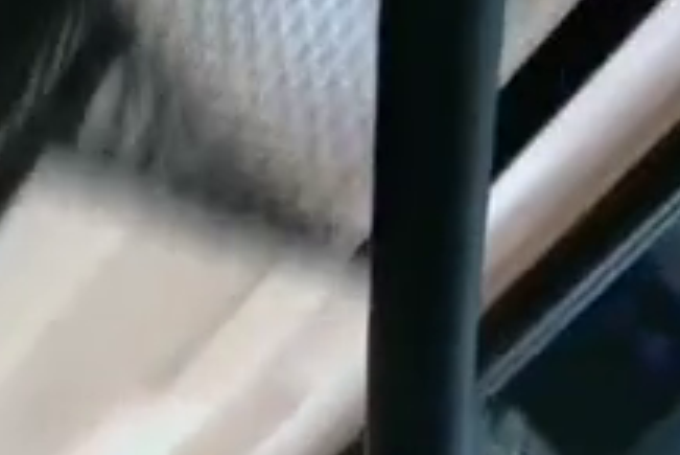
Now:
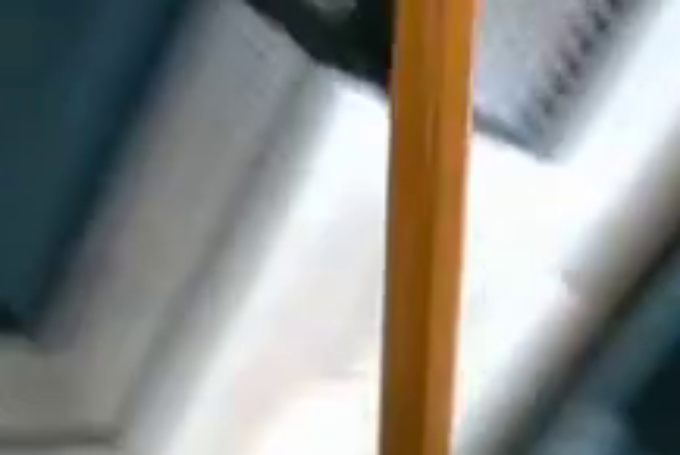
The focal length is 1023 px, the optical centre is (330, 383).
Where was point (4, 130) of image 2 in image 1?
out of view
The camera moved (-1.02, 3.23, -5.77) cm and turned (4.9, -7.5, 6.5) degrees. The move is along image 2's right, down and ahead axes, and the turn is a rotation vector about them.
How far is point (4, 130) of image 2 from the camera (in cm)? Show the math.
In image 1: out of view, so can't triangulate
Estimated depth ≈ 22.7 cm
